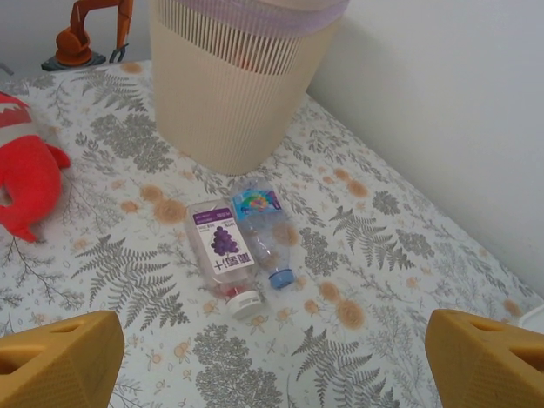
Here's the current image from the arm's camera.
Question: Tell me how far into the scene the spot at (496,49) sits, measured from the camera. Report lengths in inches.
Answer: around 21.8 in

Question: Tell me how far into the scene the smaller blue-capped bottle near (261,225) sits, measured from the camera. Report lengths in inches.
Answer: around 18.6 in

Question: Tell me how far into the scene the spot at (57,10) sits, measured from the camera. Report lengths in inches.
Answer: around 24.2 in

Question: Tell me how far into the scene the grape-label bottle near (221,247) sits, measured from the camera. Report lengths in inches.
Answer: around 17.1 in

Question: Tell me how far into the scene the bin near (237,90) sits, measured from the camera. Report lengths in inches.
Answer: around 17.2 in

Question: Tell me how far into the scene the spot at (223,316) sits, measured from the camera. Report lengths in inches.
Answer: around 16.6 in

